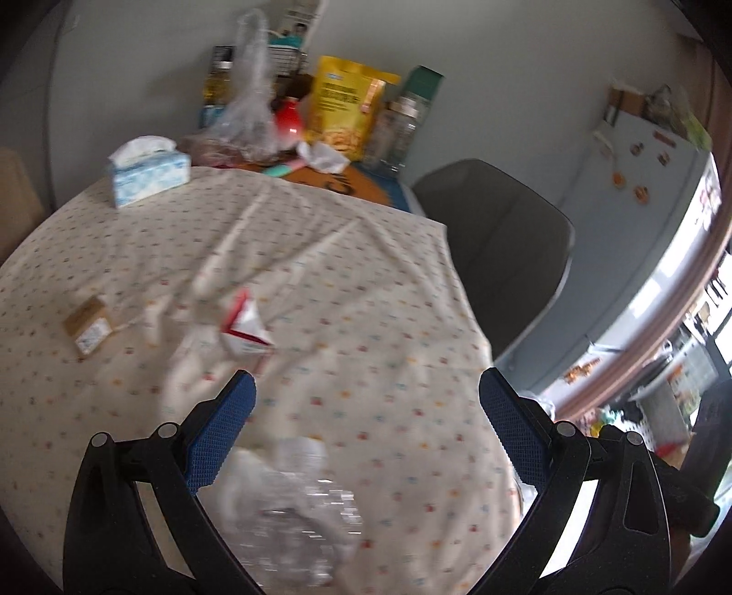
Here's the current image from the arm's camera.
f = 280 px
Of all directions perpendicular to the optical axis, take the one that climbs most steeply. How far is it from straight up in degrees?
39
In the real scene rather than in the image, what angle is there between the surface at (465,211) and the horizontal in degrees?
66
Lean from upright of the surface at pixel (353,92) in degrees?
10
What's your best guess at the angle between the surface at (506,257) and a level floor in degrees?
73
